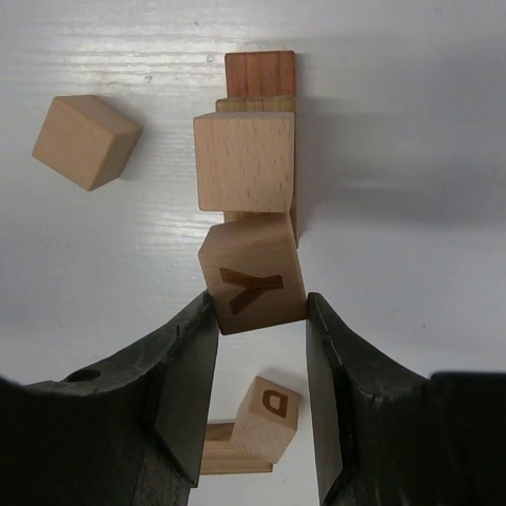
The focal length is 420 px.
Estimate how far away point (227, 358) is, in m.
0.25
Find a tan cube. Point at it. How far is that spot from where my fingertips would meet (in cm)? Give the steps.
Where the fingertips would meet: at (262, 302), depth: about 14.9 cm
Tan cube: at (86, 141), depth: about 17.8 cm
Forward = object depth - fingertip depth = 17.8 - 14.9 = 2.9 cm
Right of the fingertips: about -7.7 cm
Down from the fingertips: about -6.5 cm
Total distance = sqrt(forward^2 + right^2 + down^2) = sqrt(2.9^2 + (-7.7)^2 + (-6.5)^2) = 10.5 cm
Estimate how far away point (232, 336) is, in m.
0.24
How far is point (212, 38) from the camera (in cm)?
18.4
